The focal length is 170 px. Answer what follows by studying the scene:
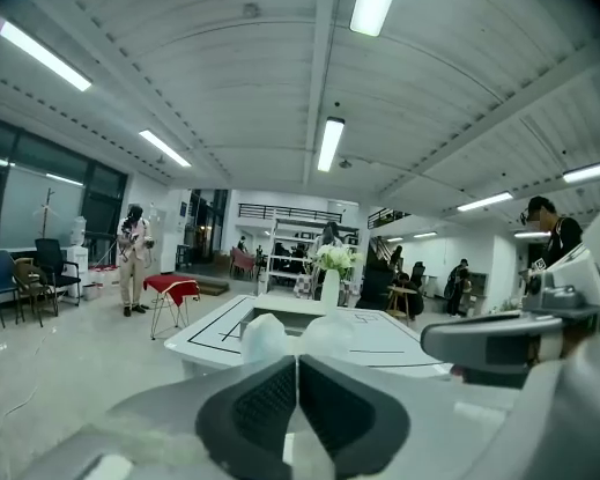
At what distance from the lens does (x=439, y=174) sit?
2635 millimetres

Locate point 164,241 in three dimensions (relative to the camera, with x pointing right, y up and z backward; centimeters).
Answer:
(-332.6, 7.3, -364.7)

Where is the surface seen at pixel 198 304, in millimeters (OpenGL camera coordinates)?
(-1737, -1064, -2546)

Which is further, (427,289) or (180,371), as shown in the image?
(427,289)

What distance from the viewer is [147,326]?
1473 mm

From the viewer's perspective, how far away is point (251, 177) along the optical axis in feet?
13.291

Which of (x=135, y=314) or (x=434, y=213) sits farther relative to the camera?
(x=434, y=213)

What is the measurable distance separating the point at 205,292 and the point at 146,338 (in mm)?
2022

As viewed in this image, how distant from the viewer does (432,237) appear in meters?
5.031

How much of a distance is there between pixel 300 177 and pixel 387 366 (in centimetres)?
391.3

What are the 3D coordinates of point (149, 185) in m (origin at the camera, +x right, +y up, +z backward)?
(-3.386, 1.374, -3.208)

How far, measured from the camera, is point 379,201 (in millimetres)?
4027

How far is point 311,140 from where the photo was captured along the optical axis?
2.288 metres

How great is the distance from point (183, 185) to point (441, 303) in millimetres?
7653

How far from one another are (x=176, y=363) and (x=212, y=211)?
4243 mm

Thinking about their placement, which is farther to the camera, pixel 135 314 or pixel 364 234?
pixel 364 234

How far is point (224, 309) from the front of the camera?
24.27 inches

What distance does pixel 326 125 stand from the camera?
1.751 metres

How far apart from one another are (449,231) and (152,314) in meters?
7.325

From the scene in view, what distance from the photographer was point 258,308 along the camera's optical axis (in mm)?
483

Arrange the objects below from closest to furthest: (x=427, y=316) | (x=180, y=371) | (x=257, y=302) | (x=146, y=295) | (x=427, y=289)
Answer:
(x=257, y=302), (x=180, y=371), (x=146, y=295), (x=427, y=316), (x=427, y=289)

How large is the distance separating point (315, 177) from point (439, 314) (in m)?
4.627

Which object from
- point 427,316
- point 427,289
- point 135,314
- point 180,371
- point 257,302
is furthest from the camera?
point 427,289
